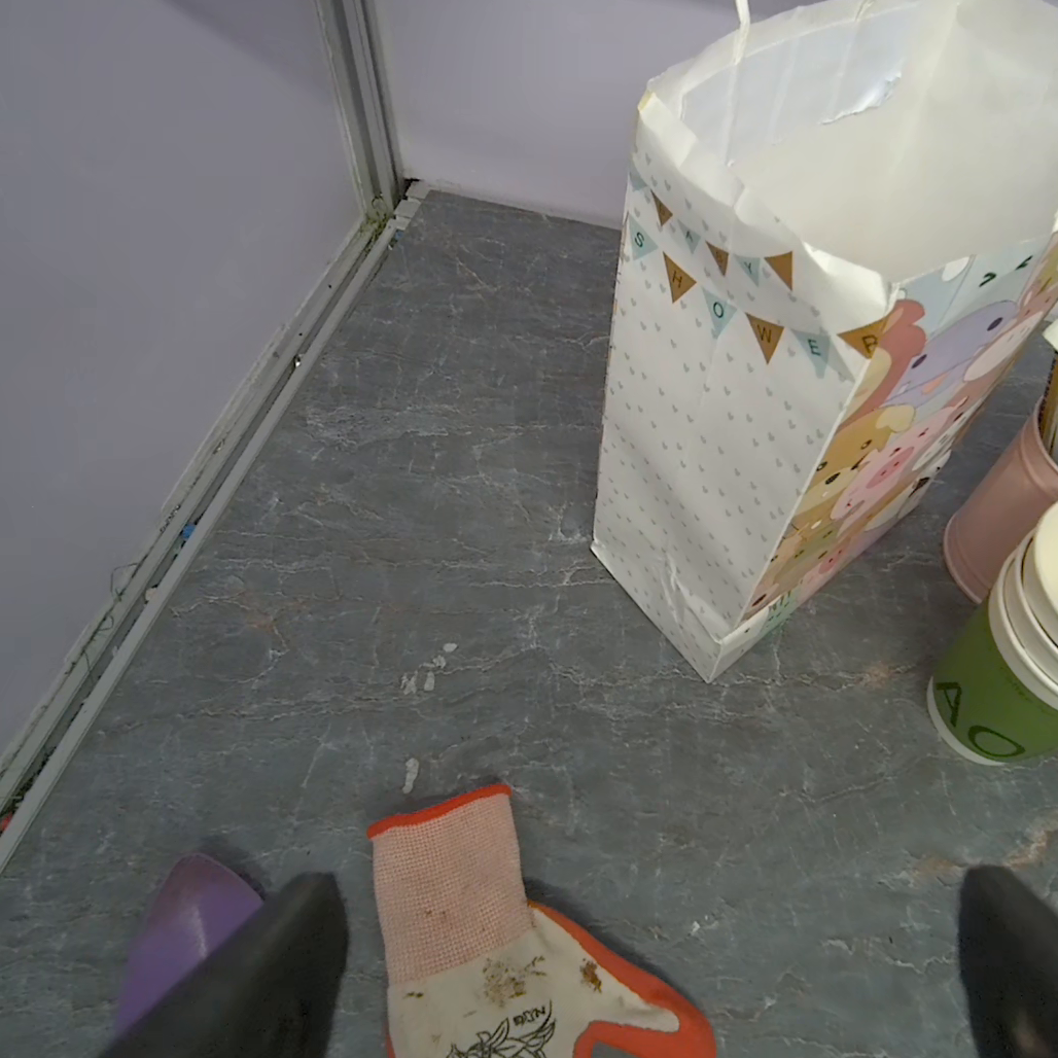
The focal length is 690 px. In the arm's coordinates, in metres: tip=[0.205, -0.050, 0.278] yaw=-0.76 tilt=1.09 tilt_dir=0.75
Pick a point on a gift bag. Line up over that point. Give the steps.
Gift bag: pixel (894, 159)
Going straight down, the gripper lands at: (563, 1008)
Offset right in the picture ≈ 0.153 m
Offset up in the picture ≈ 0.360 m
Picture right, in the arm's axes = (cos(yaw), sin(yaw)) = (cos(-0.76), sin(-0.76)) = (0.725, -0.689)
Picture up, in the arm's axes = (-sin(yaw), cos(yaw)) = (0.689, 0.725)
Move = offset right * picture right + offset up * picture up = 0.153 * (0.725, -0.689) + 0.360 * (0.689, 0.725) = (0.359, 0.156) m
Target = tip + move = (0.205, -0.050) + (0.359, 0.156) = (0.564, 0.106) m
Length of the move = sqrt(0.359^2 + 0.156^2) = 0.391 m
Lined up before moving (within 0.02 m)? 0.391 >= 0.02, so no
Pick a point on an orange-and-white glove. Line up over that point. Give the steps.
Orange-and-white glove: pixel (510, 990)
Going straight down, the gripper lands at: (563, 1008)
Offset right in the picture ≈ -0.022 m
Offset up in the picture ≈ 0.006 m
Picture right, in the arm's axes = (cos(yaw), sin(yaw)) = (cos(-0.76), sin(-0.76)) = (0.725, -0.689)
Picture up, in the arm's axes = (-sin(yaw), cos(yaw)) = (0.689, 0.725)
Move = offset right * picture right + offset up * picture up = -0.022 * (0.725, -0.689) + 0.006 * (0.689, 0.725) = (-0.012, 0.020) m
Target = tip + move = (0.205, -0.050) + (-0.012, 0.020) = (0.193, -0.030) m
Length of the move = sqrt((-0.012)^2 + 0.020^2) = 0.023 m
Lined up before moving (within 0.02 m)? 0.023 >= 0.02, so no
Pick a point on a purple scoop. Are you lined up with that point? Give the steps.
Purple scoop: pixel (208, 901)
Going straight down, the gripper lands at: (563, 1008)
Offset right in the picture ≈ -0.161 m
Offset up in the picture ≈ 0.037 m
Picture right, in the arm's axes = (cos(yaw), sin(yaw)) = (cos(-0.76), sin(-0.76)) = (0.725, -0.689)
Picture up, in the arm's axes = (-sin(yaw), cos(yaw)) = (0.689, 0.725)
Move = offset right * picture right + offset up * picture up = -0.161 * (0.725, -0.689) + 0.037 * (0.689, 0.725) = (-0.091, 0.138) m
Target = tip + move = (0.205, -0.050) + (-0.091, 0.138) = (0.114, 0.088) m
Length of the move = sqrt((-0.091)^2 + 0.138^2) = 0.165 m
Lined up (within 0.02 m)? 0.165 >= 0.02, so no
